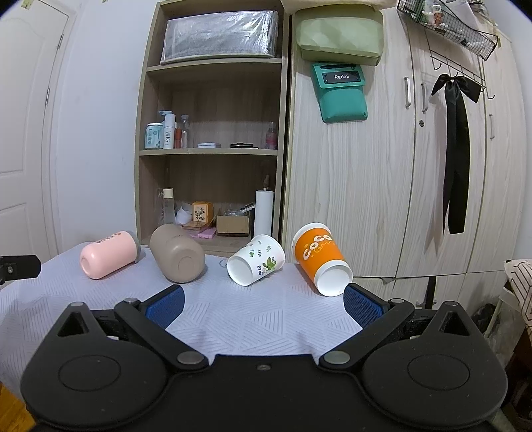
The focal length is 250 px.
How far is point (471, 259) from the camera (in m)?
0.712
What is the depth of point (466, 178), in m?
0.501
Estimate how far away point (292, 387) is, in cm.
4.7
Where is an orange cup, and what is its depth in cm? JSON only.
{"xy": [315, 249], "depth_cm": 39.5}
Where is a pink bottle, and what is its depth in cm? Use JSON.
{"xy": [106, 255], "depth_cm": 34.3}
